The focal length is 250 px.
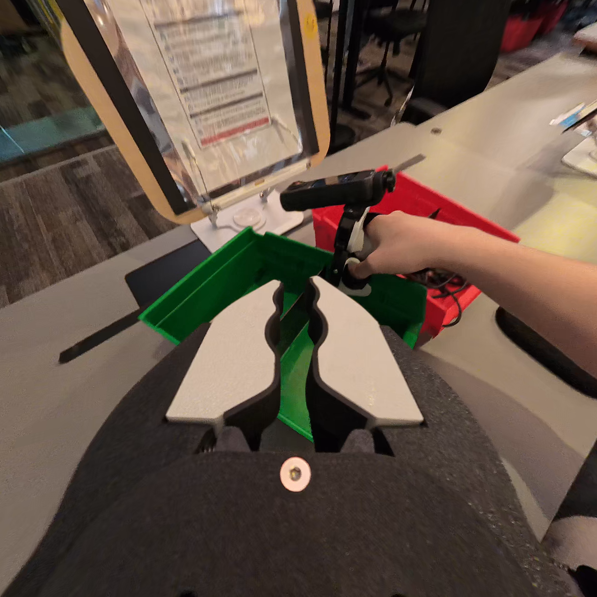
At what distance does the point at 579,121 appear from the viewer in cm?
63.2

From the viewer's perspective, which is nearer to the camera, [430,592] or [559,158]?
[430,592]

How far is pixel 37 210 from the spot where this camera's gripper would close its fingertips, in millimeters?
2470

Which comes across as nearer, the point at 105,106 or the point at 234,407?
the point at 234,407

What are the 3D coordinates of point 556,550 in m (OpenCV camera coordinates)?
(0.303, 0.296, 0.294)

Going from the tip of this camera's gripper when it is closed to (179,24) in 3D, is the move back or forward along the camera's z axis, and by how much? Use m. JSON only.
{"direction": "forward", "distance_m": 0.149}

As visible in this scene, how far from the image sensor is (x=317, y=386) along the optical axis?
0.072 metres

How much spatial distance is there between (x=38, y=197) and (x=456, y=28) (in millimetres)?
2690

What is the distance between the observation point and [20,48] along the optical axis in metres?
3.510

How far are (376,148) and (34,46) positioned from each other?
5.898 m

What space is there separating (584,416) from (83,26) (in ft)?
2.560

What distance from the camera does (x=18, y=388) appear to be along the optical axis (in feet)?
1.256

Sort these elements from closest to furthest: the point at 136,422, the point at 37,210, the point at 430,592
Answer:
the point at 430,592 → the point at 136,422 → the point at 37,210

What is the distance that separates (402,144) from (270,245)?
2.067 ft

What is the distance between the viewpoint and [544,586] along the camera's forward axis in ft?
0.131

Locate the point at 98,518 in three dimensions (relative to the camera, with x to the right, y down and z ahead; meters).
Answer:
(-0.036, 0.040, 0.045)

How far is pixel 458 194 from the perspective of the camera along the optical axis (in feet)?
2.070

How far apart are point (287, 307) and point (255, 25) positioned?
0.393 meters

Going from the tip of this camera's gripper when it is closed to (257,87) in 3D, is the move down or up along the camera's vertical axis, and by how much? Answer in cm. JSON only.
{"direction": "up", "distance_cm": 30.2}

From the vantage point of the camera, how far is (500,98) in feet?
3.238

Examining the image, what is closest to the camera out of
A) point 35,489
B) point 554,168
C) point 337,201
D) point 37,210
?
point 337,201

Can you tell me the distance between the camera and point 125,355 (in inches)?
16.17

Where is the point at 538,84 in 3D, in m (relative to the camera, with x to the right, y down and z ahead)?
(1.013, -0.904, 1.057)

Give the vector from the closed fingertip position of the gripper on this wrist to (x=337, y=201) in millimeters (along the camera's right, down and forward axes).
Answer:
(45, -99, 133)

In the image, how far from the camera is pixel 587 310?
0.671ft

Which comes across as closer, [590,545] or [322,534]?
[322,534]

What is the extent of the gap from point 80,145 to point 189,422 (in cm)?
314.1
